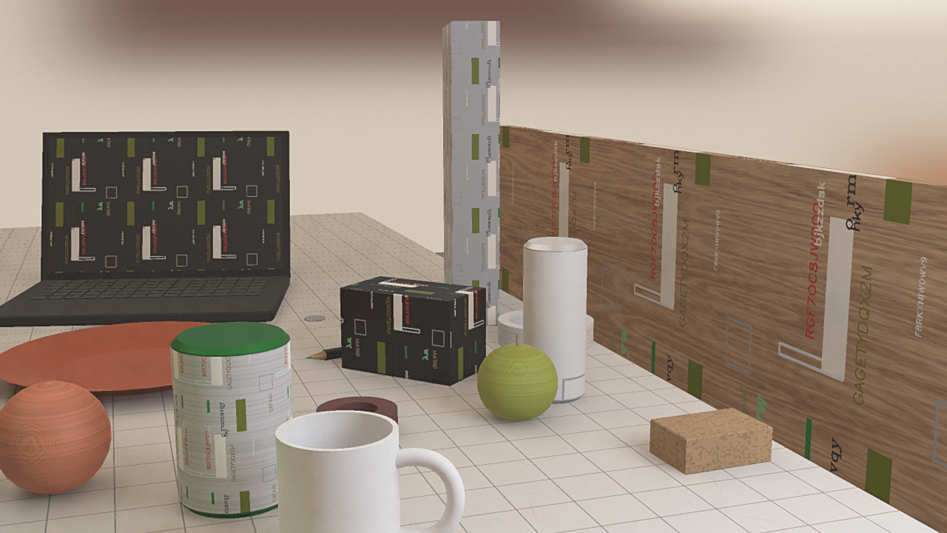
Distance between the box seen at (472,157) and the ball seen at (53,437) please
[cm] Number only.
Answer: 57.2
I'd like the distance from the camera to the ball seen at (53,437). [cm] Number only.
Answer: 66.7
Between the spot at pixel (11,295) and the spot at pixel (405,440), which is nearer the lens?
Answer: spot at pixel (405,440)
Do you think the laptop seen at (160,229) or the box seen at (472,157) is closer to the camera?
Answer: box
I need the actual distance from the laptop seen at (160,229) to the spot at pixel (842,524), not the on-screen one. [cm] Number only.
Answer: 97.9
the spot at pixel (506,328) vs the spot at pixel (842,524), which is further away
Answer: spot at pixel (506,328)
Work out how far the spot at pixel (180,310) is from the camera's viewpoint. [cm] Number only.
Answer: 118.3
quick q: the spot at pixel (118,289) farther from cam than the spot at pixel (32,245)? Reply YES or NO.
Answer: NO
